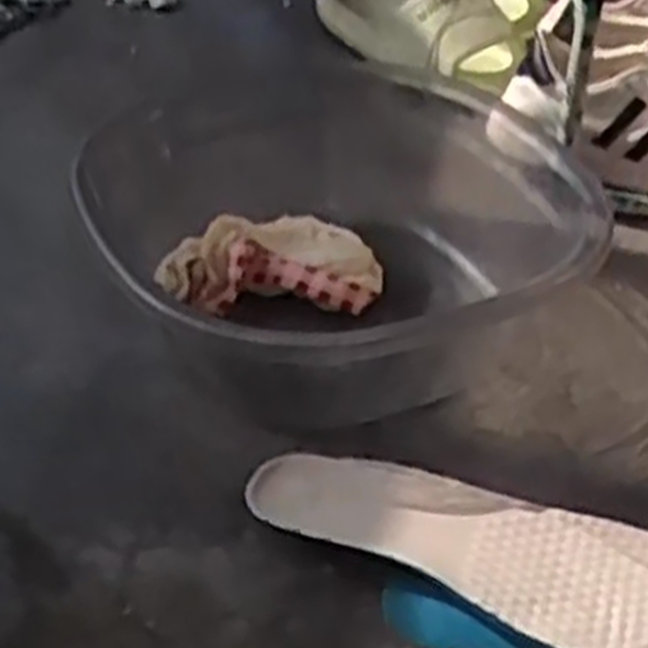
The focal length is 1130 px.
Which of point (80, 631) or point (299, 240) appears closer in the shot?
point (80, 631)

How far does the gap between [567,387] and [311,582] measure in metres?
0.224

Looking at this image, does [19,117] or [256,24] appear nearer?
[19,117]

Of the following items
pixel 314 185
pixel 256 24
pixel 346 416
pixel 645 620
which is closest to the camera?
pixel 645 620

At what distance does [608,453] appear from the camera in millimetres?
648

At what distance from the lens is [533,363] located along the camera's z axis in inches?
27.70

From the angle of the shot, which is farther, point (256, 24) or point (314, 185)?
point (256, 24)

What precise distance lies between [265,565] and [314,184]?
33.7 cm

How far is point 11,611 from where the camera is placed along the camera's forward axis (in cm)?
55.6

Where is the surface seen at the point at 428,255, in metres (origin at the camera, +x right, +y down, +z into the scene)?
(0.072, -0.047, 0.778)

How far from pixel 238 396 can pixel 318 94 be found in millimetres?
247

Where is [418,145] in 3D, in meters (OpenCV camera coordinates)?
(0.070, -0.131, 0.839)

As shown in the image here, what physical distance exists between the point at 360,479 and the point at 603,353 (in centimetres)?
20.7

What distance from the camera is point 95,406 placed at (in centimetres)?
66.8

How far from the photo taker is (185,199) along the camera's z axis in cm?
80.2

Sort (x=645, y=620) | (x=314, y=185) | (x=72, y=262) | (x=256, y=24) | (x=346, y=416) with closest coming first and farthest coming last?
(x=645, y=620) → (x=346, y=416) → (x=72, y=262) → (x=314, y=185) → (x=256, y=24)

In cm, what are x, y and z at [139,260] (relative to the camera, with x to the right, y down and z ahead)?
(-13.1, -4.5, 82.6)

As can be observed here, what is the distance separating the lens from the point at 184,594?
57.1 cm

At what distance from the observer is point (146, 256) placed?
82.7cm

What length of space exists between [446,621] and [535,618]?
4.4cm

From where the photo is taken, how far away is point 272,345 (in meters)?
0.566

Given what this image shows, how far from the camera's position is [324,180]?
83.5 cm

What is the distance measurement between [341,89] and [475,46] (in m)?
0.243
